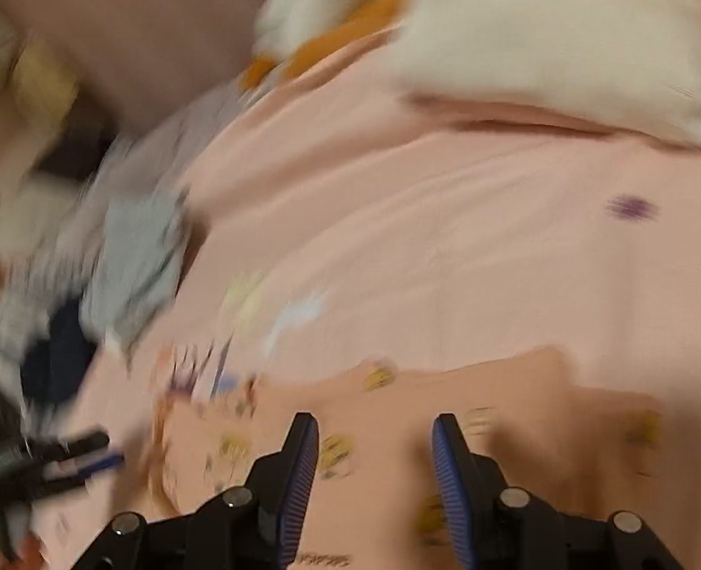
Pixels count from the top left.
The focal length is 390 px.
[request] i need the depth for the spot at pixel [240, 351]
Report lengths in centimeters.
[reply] 34.5 centimeters
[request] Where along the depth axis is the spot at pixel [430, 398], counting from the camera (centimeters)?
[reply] 19.3 centimeters
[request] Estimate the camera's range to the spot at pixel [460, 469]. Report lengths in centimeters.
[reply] 8.5 centimeters
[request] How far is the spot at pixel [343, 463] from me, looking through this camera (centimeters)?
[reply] 19.7 centimeters
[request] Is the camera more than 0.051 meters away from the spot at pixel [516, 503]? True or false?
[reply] true
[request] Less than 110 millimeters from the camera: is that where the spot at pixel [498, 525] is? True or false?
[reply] true
